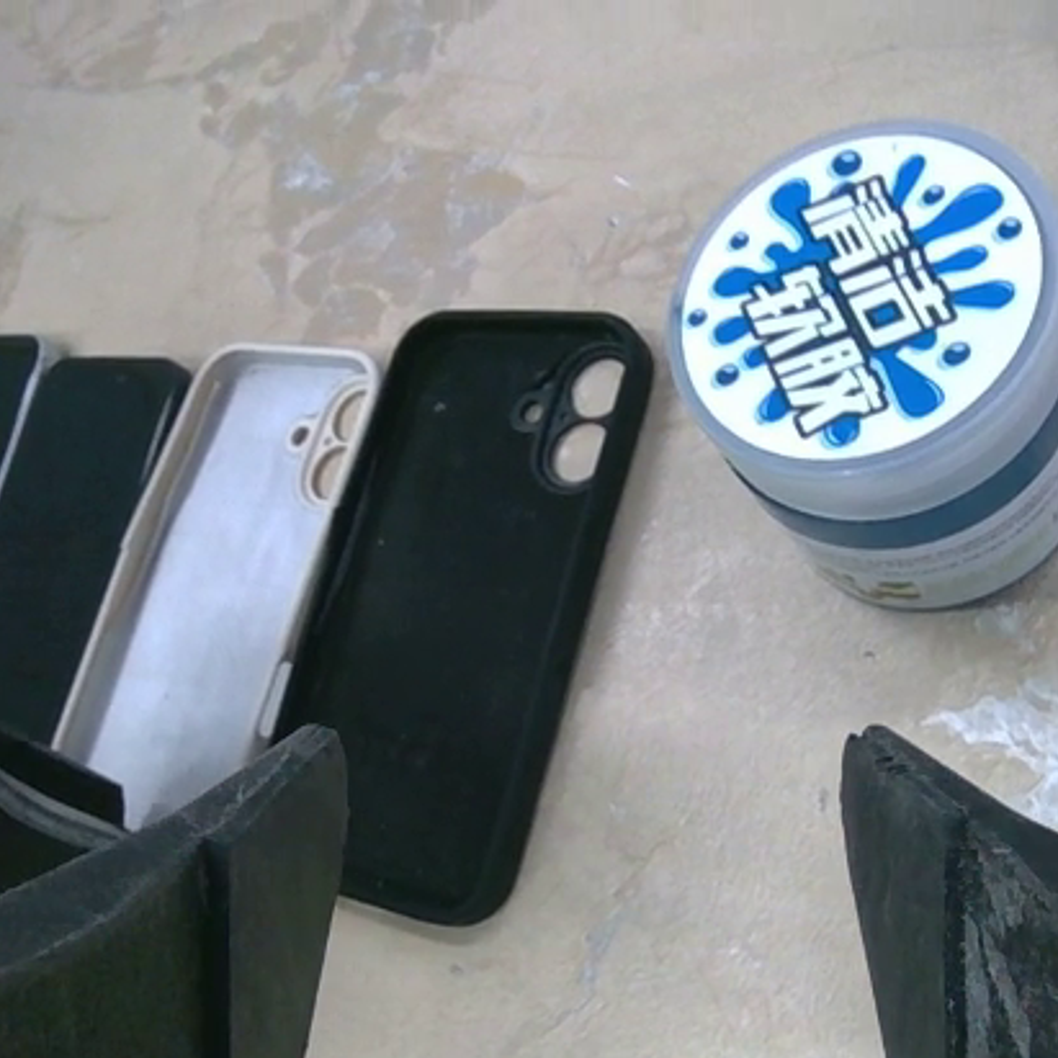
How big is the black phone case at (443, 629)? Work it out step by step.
Actual size ~ 15.4 cm
Opposite edges: (368, 902), (532, 312)
Size in the image = sqrt((532 - 368)**2 + (902 - 312)**2) = 612 px
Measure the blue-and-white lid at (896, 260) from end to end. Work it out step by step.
Actual size ~ 5.9 cm
Opposite edges: (723, 435), (994, 163)
Size in the image = sqrt((994 - 723)**2 + (435 - 163)**2) = 384 px
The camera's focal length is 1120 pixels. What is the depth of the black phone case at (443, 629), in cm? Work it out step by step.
Depth = focal length * actual size / size in the image = 1120 * 15.4 / 612 = 28.2 cm
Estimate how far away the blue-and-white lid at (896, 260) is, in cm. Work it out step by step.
Depth = focal length * actual size / size in the image = 1120 * 5.9 / 384 = 17.2 cm
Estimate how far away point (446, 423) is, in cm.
29.6
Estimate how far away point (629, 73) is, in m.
0.307
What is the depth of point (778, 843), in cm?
22.8
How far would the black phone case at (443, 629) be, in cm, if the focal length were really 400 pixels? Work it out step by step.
Depth = focal length * actual size / size in the image = 400 * 15.4 / 612 = 10.1 cm
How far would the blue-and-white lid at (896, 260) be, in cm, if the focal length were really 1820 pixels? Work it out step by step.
Depth = focal length * actual size / size in the image = 1820 * 5.9 / 384 = 28.0 cm
